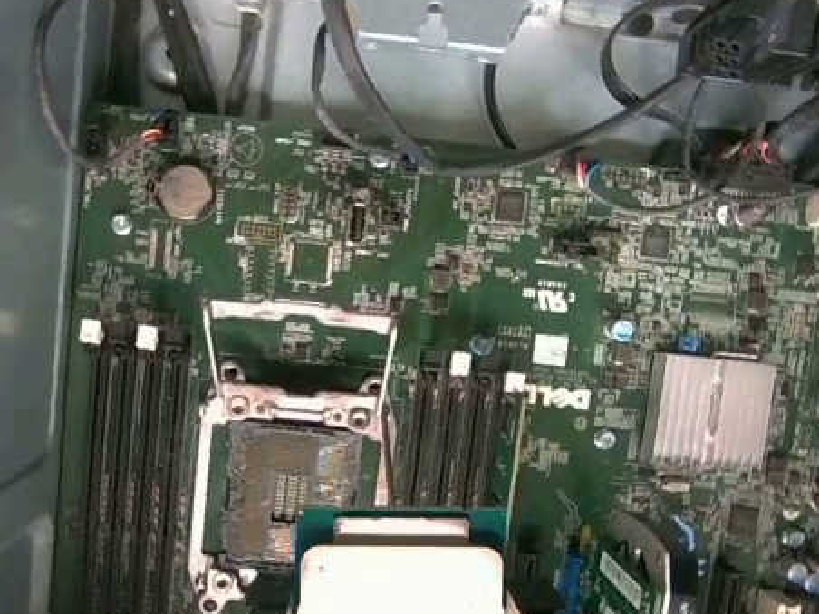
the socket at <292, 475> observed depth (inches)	11.1
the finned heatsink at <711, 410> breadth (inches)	1.8
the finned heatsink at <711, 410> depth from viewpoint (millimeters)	277
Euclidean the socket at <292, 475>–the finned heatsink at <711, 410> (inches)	6.5
